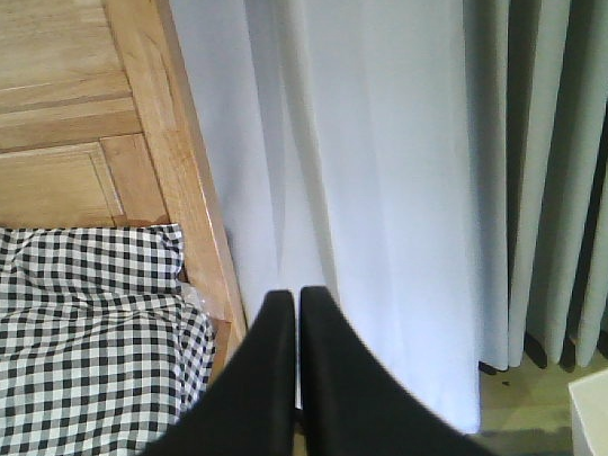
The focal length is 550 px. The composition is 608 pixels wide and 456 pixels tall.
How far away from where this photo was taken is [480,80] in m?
0.916

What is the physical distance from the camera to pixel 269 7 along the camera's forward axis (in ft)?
2.613

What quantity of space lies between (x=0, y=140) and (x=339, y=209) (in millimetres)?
497

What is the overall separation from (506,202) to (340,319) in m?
1.000

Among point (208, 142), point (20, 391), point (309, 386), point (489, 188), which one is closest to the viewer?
point (309, 386)

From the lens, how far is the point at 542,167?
99.5 centimetres

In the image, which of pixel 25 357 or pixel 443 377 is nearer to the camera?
pixel 25 357

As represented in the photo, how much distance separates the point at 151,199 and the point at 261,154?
195 millimetres

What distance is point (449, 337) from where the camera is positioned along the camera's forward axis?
3.322 feet

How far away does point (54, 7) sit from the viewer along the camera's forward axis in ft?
2.200

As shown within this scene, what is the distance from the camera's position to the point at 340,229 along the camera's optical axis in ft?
2.898

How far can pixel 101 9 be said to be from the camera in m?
0.671

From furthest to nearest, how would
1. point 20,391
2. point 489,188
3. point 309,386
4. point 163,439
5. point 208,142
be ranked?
point 489,188 > point 208,142 > point 20,391 > point 309,386 > point 163,439

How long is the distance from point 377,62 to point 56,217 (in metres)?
0.533

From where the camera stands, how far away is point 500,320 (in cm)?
118.1

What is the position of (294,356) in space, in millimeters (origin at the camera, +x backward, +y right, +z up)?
(-95, -2, -21)

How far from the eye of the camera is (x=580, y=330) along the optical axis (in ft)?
3.935

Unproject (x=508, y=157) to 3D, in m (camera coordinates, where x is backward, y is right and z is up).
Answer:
(-0.997, 0.362, 0.126)

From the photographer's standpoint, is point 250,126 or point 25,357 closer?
point 25,357

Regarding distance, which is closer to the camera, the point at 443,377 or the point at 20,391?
the point at 20,391

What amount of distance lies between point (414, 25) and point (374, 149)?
7.62 inches

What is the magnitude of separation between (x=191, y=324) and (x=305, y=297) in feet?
2.359

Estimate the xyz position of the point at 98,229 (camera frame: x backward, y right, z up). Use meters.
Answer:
(-0.830, -0.306, -0.002)
